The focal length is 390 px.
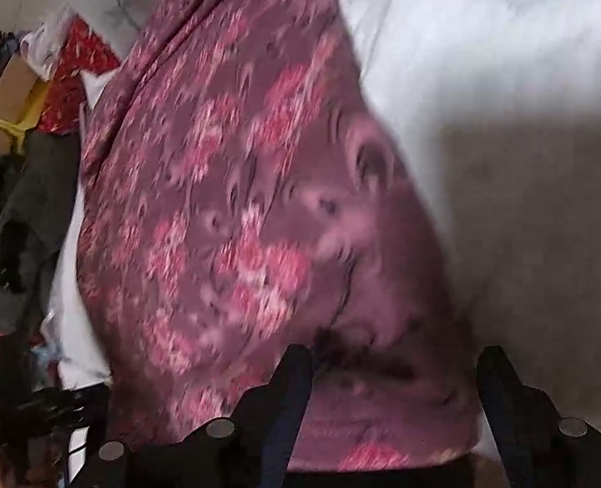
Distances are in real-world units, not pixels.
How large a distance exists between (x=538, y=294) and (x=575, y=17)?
9.2 cm

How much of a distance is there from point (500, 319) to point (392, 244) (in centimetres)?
4.4

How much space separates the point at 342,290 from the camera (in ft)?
0.458

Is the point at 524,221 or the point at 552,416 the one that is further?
the point at 524,221

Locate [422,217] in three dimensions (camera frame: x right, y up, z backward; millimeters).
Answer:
(41, 9, -127)

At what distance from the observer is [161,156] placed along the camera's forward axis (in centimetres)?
29.6

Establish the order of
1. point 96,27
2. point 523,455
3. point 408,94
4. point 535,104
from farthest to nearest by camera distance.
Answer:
point 96,27, point 408,94, point 535,104, point 523,455

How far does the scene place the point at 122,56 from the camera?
61.7cm

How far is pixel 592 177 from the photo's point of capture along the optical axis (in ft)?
0.275

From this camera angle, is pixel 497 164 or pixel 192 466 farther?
pixel 497 164

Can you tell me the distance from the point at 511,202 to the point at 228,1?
0.988ft

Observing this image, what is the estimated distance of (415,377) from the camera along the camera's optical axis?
0.117 m

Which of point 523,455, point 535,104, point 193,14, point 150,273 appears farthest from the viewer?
point 193,14

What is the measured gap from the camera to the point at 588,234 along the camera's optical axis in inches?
3.36

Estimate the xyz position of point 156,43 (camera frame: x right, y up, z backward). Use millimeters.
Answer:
(-176, 222, -379)

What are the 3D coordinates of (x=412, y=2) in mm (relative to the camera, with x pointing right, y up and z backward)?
(40, 99, -131)

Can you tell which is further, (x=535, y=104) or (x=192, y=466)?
(x=535, y=104)

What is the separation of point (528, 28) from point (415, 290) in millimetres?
97

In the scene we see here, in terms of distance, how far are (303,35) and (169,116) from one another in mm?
159

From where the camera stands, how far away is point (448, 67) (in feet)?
0.387

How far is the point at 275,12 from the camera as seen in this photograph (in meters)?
0.216

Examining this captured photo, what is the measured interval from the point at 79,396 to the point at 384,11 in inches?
19.30

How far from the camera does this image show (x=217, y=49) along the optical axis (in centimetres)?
26.5
